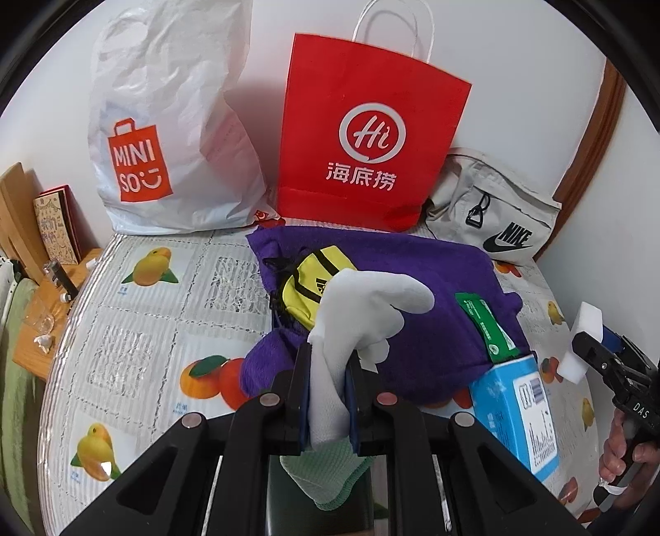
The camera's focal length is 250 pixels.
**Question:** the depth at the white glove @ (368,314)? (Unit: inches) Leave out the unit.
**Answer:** 4.7

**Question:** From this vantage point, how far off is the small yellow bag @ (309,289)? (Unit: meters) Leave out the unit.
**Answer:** 0.264

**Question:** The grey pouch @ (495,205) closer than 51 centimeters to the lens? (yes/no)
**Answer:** Yes

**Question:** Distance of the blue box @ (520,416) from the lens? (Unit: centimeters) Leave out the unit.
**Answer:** 17.7

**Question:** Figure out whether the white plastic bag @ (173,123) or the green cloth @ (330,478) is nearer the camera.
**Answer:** green cloth

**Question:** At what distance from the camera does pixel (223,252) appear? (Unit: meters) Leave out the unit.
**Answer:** 0.312

